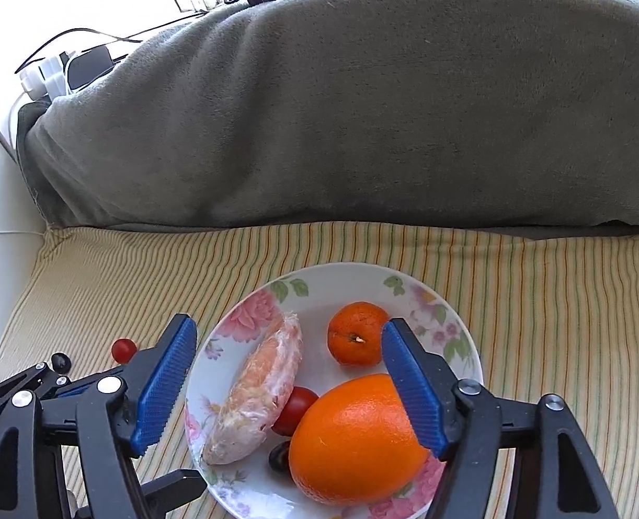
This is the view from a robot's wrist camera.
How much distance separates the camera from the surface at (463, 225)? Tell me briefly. The surface at (463, 225) sits about 9.4 inches away.
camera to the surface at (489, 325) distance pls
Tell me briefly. Close to 7.5 inches.
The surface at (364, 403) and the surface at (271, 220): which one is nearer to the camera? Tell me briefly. The surface at (364, 403) is closer to the camera.
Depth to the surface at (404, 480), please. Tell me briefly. Its depth is about 4.6 inches.
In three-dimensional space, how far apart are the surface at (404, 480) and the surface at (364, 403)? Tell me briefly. Best guess: 1.7 inches.
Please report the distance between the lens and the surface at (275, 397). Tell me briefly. Estimated at 6.1 inches.
